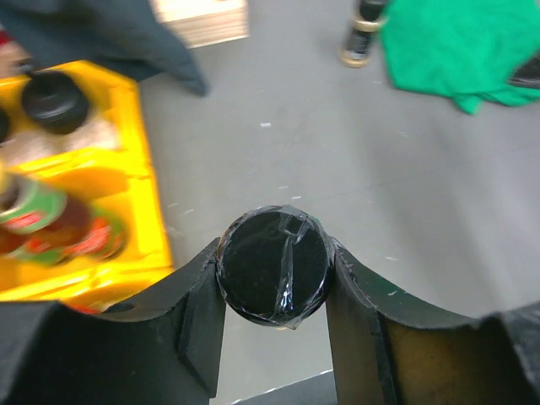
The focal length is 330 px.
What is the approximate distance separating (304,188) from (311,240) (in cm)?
29.6

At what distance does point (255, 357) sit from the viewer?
34.8 centimetres

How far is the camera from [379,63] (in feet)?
1.536

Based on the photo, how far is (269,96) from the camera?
446 millimetres

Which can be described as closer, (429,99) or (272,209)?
(272,209)

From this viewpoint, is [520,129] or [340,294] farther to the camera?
[520,129]

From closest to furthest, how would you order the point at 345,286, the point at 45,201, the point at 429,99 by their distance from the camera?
the point at 345,286 < the point at 45,201 < the point at 429,99

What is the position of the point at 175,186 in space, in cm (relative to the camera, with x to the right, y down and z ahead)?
(-12.2, -2.1, 40.4)

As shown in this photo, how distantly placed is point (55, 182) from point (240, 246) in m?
0.308

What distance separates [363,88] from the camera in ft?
1.493

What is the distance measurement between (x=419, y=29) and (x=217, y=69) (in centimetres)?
29.0

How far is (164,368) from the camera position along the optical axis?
0.064m

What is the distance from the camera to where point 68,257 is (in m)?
0.365

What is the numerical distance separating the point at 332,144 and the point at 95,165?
0.902 feet

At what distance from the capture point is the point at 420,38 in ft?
1.500

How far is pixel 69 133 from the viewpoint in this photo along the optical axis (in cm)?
32.2

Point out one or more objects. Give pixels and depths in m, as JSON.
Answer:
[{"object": "yellow tray", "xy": [145, 173], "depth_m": 0.368}, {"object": "black-capped jar", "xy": [272, 268], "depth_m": 0.110}]

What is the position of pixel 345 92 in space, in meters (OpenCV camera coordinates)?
(0.098, -0.152, 0.452)
